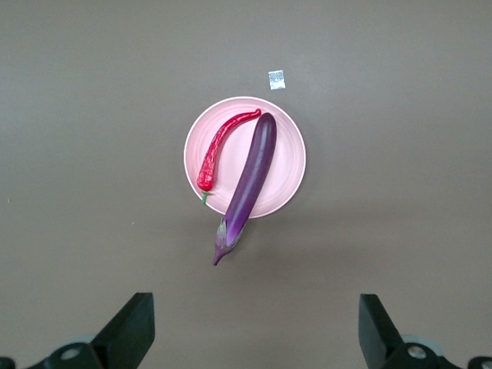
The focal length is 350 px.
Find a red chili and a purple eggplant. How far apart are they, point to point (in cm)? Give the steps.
Red chili: pixel (206, 177), depth ≈ 55.9 cm
Purple eggplant: pixel (263, 141), depth ≈ 54.6 cm
Difference in the image plane ≈ 10.9 cm
Depth difference = 55.9 - 54.6 = 1.3 cm
Straight-line distance = √(difference in the image plane² + depth difference²) = √(10.9² + 1.3²) = 11.0 cm
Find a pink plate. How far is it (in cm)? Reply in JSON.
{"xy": [283, 180], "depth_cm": 57.5}
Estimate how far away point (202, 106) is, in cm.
58.1
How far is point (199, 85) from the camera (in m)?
0.58
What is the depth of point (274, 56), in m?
0.57
